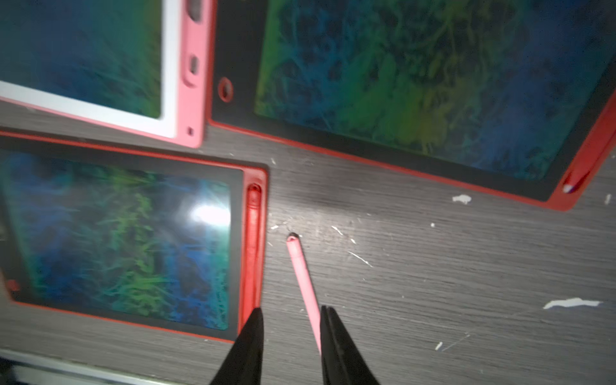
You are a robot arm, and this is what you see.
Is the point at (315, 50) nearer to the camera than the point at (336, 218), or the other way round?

point at (315, 50)

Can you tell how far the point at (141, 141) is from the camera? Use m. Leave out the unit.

0.142

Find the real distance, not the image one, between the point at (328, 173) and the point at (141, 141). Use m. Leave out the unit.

0.124

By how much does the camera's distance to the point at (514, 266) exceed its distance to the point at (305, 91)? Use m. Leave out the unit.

0.024

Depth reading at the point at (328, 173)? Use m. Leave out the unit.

0.135

